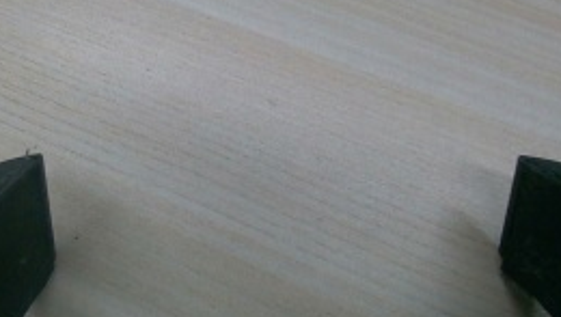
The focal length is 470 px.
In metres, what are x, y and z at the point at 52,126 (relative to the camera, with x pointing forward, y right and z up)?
(0.107, -0.055, 0.008)

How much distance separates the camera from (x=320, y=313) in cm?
9.6

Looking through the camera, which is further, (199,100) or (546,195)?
(199,100)

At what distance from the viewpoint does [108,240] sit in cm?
9.8

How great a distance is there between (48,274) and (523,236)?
89 mm

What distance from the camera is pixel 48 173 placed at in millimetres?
103

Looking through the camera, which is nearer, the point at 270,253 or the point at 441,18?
the point at 270,253

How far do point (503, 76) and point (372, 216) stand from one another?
53 mm

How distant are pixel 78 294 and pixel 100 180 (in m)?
0.025

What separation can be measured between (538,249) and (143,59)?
9.4 cm

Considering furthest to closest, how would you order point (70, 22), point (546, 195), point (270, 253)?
1. point (70, 22)
2. point (270, 253)
3. point (546, 195)

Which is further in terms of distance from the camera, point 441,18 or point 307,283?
point 441,18

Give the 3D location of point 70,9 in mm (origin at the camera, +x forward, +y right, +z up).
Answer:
(122, -58, 41)

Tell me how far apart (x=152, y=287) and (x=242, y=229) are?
2.2 cm

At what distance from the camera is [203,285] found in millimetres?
96

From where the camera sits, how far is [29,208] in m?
0.071

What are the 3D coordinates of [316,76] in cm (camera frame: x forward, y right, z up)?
(11.9, 0.9, 2.1)

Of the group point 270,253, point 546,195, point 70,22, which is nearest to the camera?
point 546,195

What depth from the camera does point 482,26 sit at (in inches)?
5.13

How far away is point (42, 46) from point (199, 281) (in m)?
0.074

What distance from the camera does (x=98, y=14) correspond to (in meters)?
0.122

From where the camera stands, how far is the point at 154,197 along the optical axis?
103mm

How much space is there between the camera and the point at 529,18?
0.436ft
